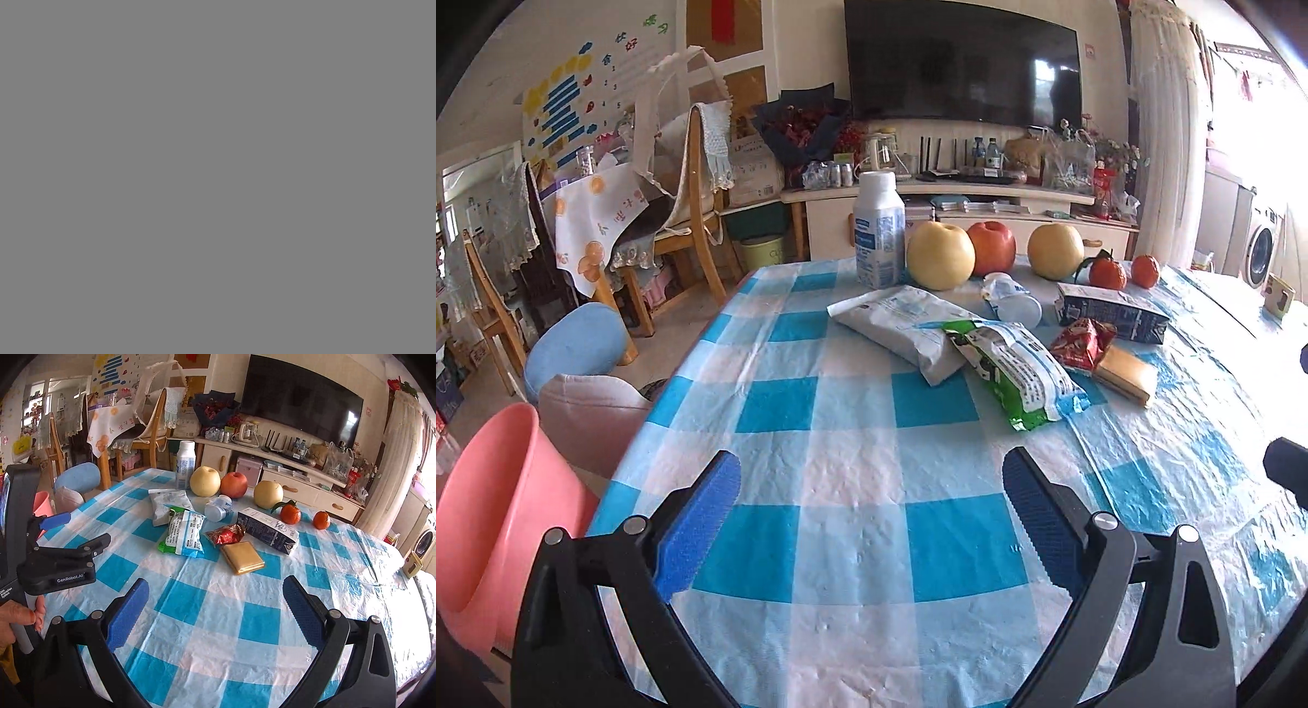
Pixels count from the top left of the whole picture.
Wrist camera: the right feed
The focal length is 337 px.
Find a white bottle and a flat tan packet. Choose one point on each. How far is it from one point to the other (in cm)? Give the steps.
White bottle: pixel (880, 235), depth: about 34.8 cm
Flat tan packet: pixel (1126, 373), depth: about 22.1 cm
Offset across the image: about 25.0 cm
Depth offset = 34.8 - 22.1 = 12.7 cm
Distance = sqrt(offset across the image^2 + depth offset^2) = sqrt(25.0^2 + 12.7^2) = 28.0 cm
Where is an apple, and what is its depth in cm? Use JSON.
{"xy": [992, 246], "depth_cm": 37.3}
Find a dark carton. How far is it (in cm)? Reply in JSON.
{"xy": [1112, 314], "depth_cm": 27.4}
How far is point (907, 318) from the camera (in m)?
0.29
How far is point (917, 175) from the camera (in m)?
1.42
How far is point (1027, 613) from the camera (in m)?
0.11
